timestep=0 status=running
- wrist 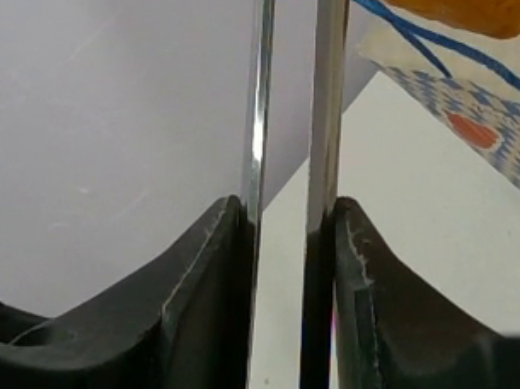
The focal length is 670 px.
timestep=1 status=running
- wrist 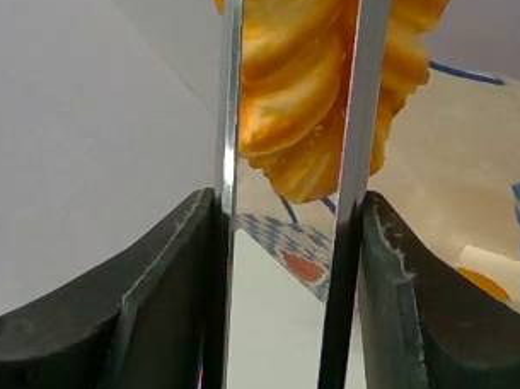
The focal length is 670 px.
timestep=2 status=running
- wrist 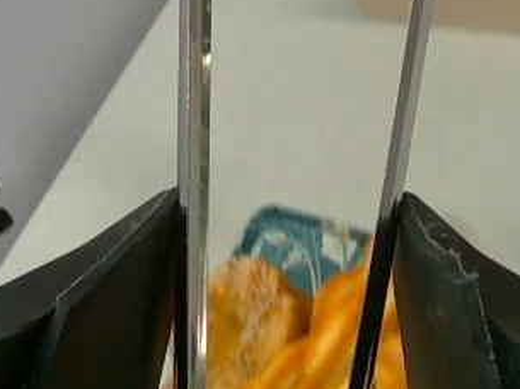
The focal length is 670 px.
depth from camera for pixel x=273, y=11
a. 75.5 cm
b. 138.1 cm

a.

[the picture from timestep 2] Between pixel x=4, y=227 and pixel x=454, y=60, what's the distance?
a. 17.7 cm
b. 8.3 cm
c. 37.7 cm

c.

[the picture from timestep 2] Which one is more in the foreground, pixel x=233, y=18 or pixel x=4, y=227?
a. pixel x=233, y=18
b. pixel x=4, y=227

b.

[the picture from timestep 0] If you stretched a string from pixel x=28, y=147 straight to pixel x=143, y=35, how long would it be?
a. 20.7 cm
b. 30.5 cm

a.

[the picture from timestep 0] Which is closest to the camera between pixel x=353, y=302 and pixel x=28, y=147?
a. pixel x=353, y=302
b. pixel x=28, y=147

a.

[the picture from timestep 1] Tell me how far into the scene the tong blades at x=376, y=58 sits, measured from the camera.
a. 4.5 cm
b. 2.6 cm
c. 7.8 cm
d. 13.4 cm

d.

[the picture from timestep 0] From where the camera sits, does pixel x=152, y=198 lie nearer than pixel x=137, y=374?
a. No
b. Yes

a.

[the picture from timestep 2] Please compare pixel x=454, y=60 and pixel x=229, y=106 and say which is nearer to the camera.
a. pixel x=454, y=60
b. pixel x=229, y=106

a.

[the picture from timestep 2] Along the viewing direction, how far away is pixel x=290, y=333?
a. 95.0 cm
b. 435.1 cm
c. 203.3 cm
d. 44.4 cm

d.

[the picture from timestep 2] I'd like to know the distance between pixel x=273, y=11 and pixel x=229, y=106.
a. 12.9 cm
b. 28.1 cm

a.

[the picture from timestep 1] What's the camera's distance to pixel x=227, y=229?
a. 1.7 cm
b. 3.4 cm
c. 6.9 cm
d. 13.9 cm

d.

